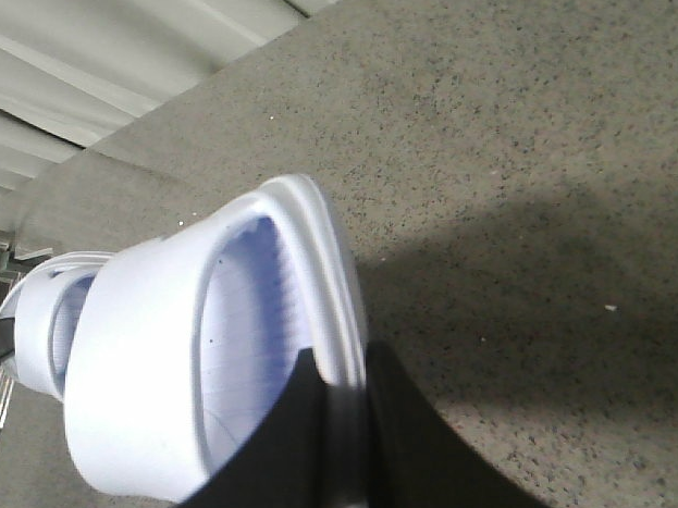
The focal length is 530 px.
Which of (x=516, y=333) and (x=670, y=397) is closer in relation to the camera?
(x=670, y=397)

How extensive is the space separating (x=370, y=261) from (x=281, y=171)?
0.511ft

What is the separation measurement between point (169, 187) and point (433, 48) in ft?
1.247

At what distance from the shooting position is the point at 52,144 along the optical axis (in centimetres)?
95.8

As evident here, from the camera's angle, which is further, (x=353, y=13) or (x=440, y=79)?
(x=353, y=13)

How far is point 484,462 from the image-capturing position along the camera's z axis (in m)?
0.072

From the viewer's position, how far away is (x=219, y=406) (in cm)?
15.7

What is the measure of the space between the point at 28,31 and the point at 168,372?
62.7cm

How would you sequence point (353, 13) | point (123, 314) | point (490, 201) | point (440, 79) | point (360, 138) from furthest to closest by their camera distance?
1. point (353, 13)
2. point (360, 138)
3. point (440, 79)
4. point (490, 201)
5. point (123, 314)

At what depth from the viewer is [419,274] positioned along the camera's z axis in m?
0.331

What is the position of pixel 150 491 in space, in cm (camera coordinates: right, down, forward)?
(-4.8, 6.0, 13.9)

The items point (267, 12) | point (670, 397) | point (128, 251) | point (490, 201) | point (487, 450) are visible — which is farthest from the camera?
point (267, 12)

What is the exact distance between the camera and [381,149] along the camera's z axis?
39.2 cm

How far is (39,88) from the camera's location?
0.725m

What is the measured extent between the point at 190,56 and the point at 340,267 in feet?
1.981

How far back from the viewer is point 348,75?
0.448 meters

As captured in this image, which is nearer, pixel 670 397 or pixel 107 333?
pixel 107 333

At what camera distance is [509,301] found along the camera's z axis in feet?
0.929

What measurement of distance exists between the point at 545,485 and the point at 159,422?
0.627 ft

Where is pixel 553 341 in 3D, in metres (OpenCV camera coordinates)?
(0.105, 0.042, 0.261)

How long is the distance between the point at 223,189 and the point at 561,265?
364mm

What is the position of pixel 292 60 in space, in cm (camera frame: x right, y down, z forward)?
(-4.6, -19.0, 52.2)

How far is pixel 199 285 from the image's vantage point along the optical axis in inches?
4.99
